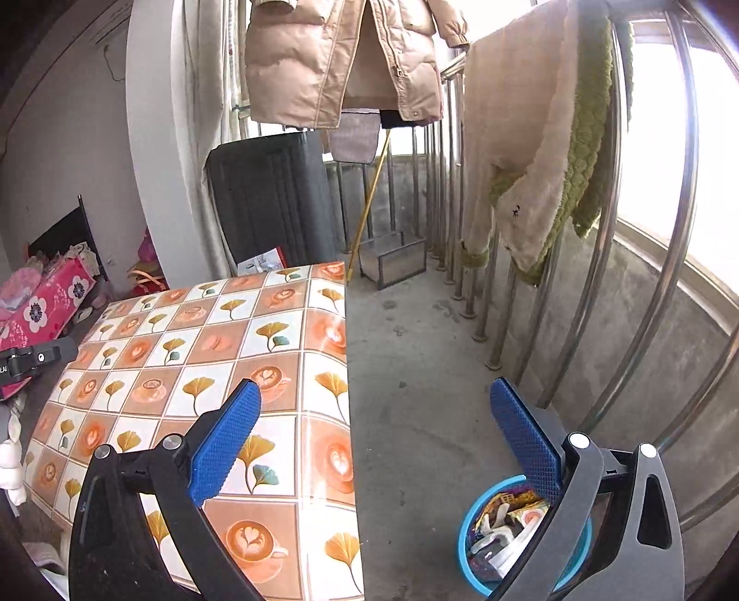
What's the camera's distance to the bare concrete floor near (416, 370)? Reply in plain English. I'd estimate 92.7 cm.
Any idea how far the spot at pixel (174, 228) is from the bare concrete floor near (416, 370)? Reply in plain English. I'd say 120.0 cm.
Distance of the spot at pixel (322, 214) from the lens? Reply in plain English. Roughly 118.3 cm.
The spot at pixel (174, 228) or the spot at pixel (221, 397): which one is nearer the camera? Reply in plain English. The spot at pixel (221, 397), it seems.
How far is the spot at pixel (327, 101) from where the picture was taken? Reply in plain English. 52.1 cm.
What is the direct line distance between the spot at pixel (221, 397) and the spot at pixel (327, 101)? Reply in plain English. 62.8 cm or so.
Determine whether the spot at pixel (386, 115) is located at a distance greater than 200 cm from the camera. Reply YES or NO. NO.
